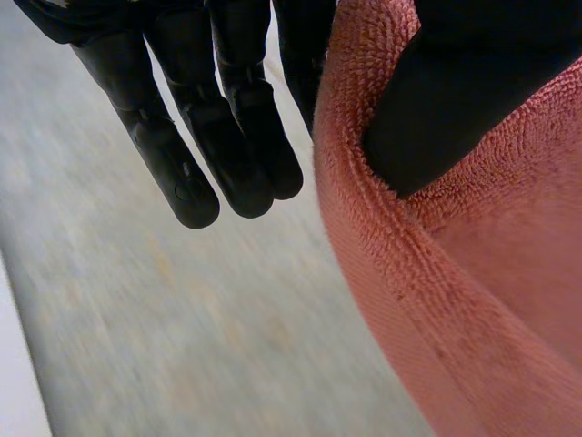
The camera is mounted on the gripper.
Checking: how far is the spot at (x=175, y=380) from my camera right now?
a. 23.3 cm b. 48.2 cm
b
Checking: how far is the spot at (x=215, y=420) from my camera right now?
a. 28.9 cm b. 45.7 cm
b
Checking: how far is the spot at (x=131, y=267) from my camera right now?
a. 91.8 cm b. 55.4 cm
b
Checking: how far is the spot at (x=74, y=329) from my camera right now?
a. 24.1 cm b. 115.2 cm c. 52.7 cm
c
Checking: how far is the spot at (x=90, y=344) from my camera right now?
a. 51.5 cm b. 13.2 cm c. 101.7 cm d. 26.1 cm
a
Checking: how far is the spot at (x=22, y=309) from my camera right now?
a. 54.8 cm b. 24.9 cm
a
